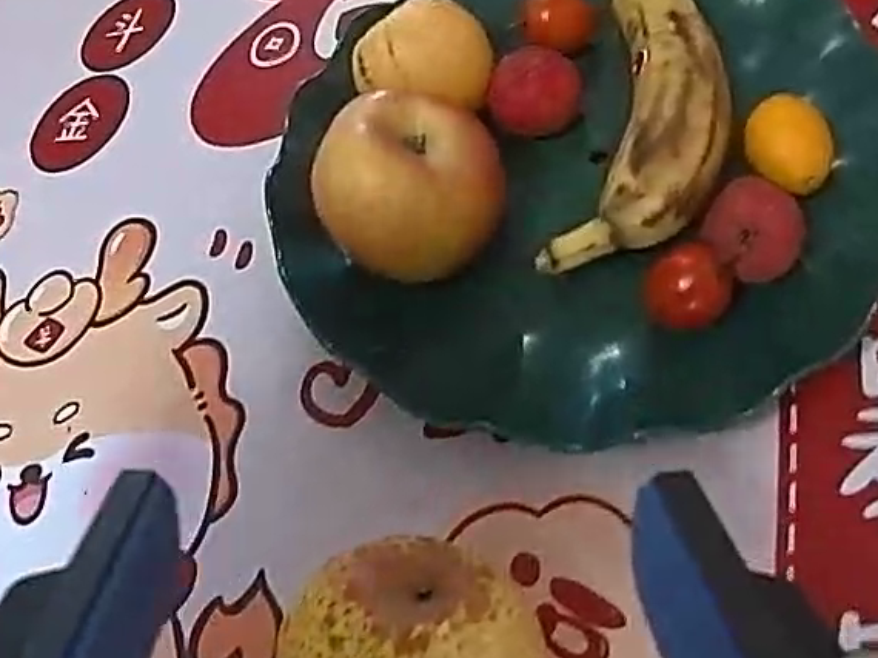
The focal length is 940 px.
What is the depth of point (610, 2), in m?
0.38
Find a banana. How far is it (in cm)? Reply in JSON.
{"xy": [670, 159], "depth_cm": 30.1}
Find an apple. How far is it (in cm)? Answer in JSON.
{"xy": [404, 179], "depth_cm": 29.9}
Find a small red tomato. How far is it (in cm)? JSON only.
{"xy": [687, 290], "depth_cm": 28.5}
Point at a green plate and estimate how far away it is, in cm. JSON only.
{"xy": [550, 361], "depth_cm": 30.0}
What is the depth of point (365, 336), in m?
0.31
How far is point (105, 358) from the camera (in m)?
0.36
